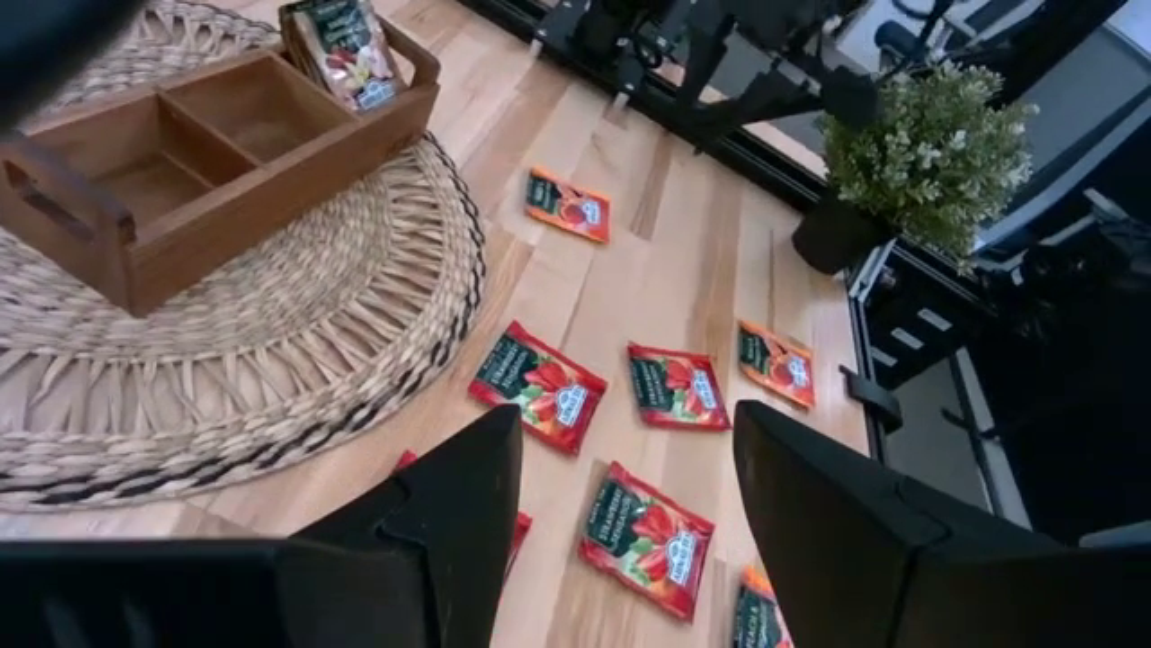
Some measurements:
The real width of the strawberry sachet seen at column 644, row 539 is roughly 2.9 inches.
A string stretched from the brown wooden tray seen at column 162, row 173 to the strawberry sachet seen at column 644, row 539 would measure 13.2 inches.
